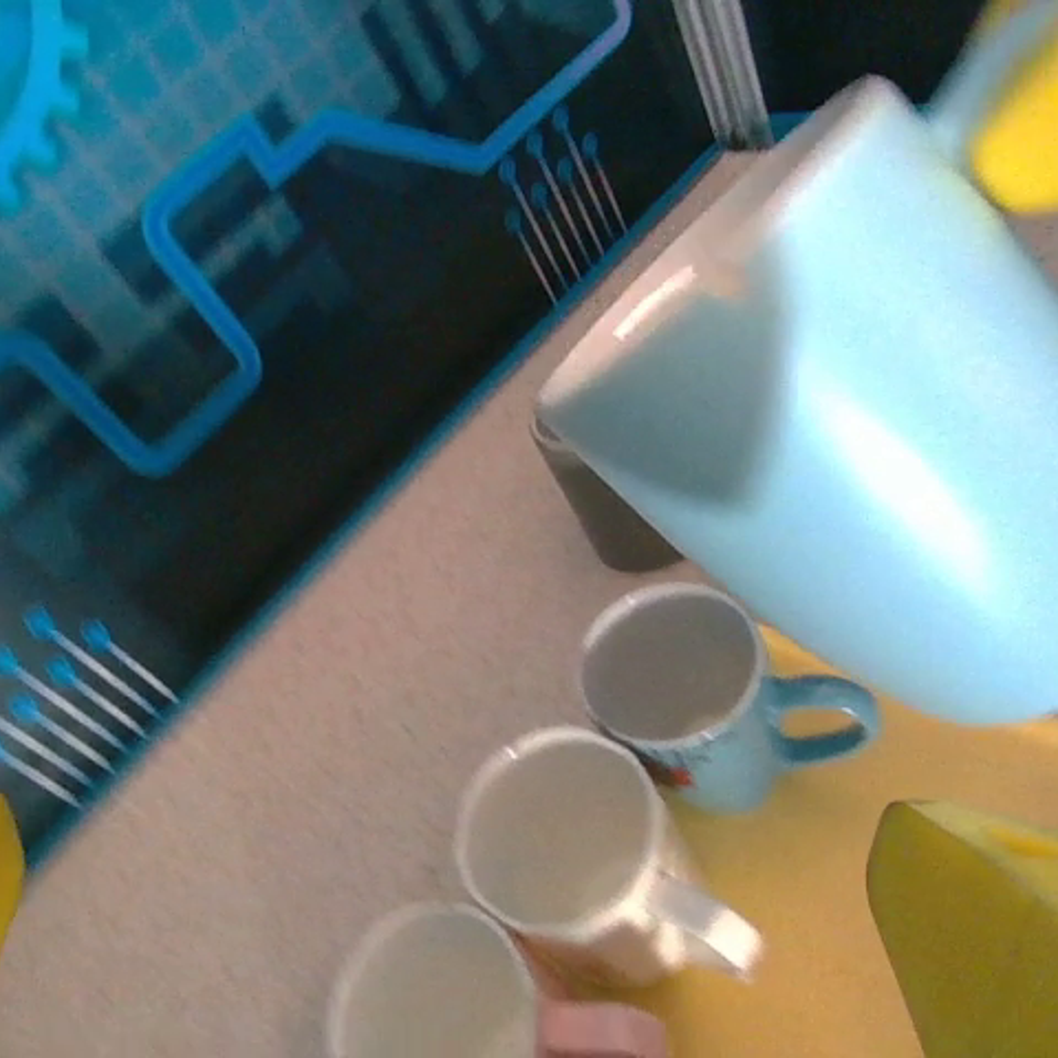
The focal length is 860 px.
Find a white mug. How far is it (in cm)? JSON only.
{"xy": [571, 854], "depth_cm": 35.0}
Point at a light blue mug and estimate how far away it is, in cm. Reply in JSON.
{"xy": [679, 684], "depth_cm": 38.9}
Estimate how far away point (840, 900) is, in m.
0.37
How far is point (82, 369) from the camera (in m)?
0.60
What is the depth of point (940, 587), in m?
0.14
